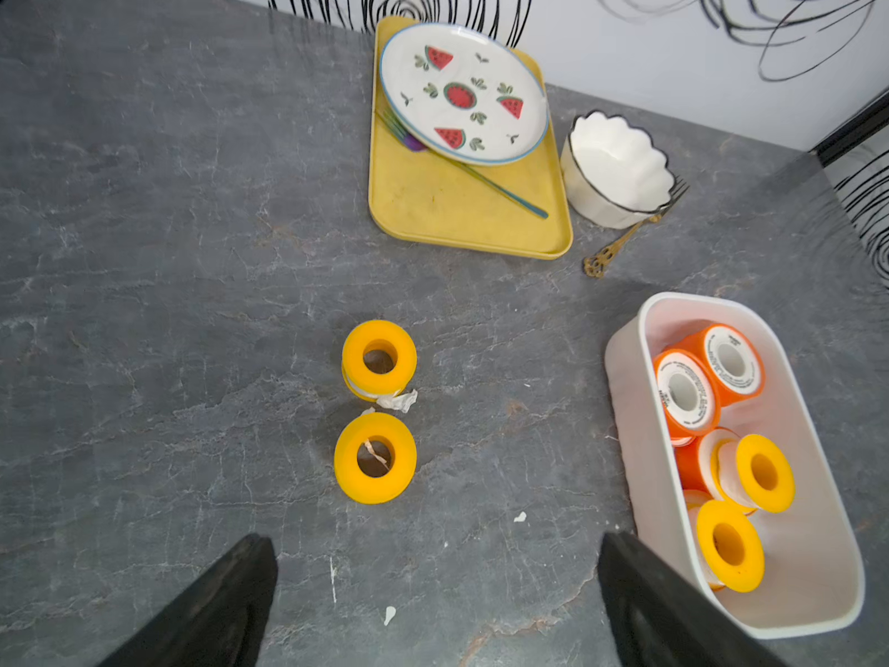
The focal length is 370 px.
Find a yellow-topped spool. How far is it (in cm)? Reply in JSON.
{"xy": [378, 334], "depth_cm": 29.7}
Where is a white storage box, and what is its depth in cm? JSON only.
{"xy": [807, 598], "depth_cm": 29.3}
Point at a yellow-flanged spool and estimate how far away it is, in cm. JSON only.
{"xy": [374, 427], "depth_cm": 27.0}
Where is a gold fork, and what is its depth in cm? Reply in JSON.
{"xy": [596, 262], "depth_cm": 41.8}
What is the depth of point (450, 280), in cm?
36.2
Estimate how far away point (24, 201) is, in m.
0.287
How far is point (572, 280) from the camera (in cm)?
40.2
